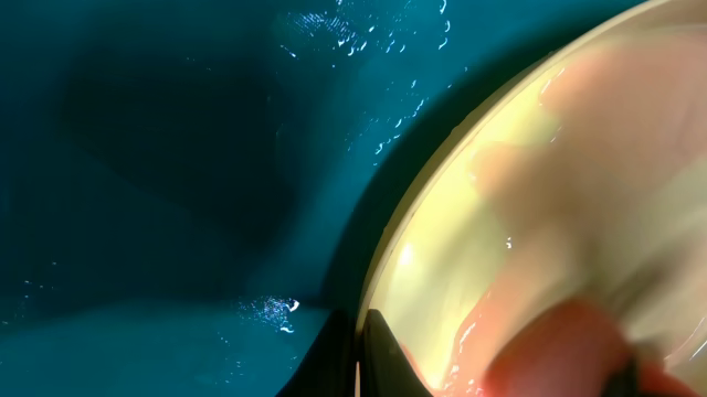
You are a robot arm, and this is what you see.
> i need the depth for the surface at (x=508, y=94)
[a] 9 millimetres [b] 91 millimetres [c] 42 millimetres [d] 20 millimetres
[b] 91 millimetres
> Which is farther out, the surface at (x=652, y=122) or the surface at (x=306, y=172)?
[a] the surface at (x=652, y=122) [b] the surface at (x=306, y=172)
[a] the surface at (x=652, y=122)
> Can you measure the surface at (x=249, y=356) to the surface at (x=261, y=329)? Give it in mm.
10 millimetres.
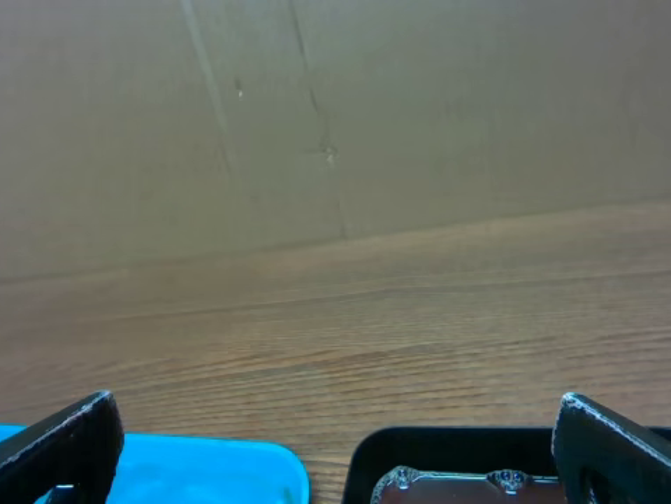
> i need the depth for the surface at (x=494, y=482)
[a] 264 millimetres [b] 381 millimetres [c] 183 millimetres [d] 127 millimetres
[a] 264 millimetres
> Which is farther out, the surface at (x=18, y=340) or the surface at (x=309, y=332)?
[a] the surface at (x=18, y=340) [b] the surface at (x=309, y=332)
[a] the surface at (x=18, y=340)
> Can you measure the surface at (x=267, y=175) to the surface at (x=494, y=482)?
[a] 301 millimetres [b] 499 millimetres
[b] 499 millimetres
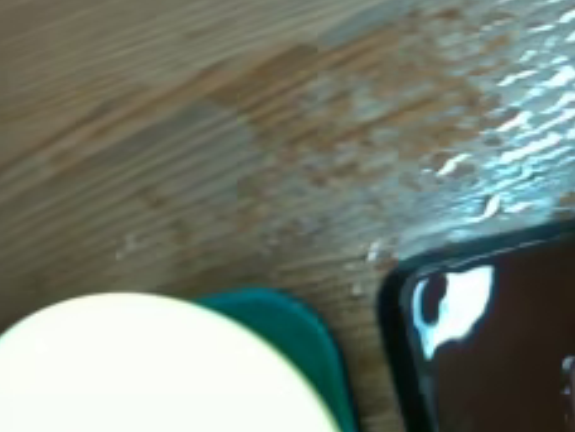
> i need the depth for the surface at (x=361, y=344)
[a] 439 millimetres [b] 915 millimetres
[a] 439 millimetres
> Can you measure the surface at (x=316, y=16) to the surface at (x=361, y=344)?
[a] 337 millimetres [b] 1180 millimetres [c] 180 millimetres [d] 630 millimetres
[c] 180 millimetres
